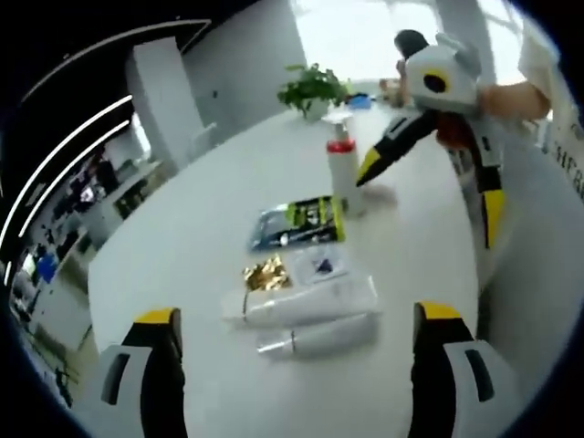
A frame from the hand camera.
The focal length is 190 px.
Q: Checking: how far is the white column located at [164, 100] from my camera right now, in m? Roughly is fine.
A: About 1.88 m from the camera.
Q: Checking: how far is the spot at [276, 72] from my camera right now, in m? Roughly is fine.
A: About 2.14 m from the camera.
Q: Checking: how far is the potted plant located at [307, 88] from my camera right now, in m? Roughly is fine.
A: About 0.82 m from the camera.
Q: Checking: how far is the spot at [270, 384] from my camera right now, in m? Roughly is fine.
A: About 0.15 m from the camera.
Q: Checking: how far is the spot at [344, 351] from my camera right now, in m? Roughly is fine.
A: About 0.17 m from the camera.
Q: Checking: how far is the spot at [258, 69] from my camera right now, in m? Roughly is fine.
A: About 2.18 m from the camera.
